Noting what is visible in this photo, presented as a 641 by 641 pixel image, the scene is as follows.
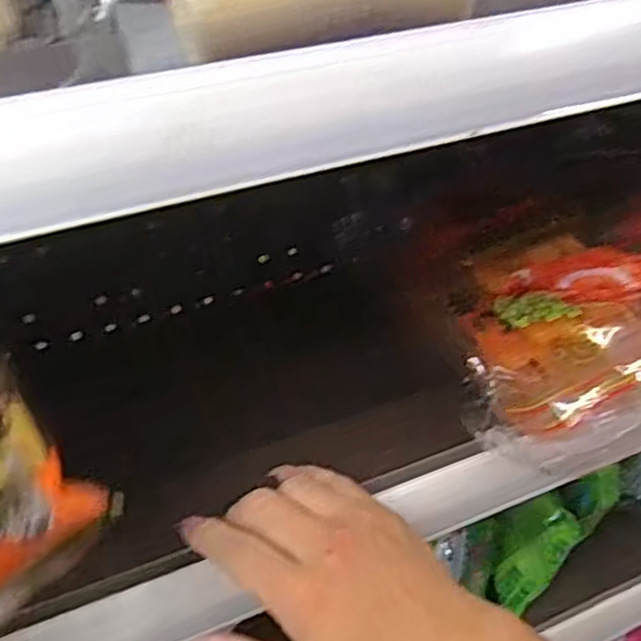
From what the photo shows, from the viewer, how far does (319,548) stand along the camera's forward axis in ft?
1.186

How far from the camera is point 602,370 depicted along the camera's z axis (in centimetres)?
40.9

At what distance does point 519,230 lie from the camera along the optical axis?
50.7cm

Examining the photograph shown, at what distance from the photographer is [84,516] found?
0.326 m

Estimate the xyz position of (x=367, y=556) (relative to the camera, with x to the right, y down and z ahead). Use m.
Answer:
(0.024, 0.112, 0.356)

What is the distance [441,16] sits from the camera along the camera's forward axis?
299 mm

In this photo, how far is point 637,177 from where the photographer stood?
1.683 feet

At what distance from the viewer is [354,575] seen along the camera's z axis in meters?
0.348

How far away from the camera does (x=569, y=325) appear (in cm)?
42.7

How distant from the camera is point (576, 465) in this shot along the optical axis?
1.283ft
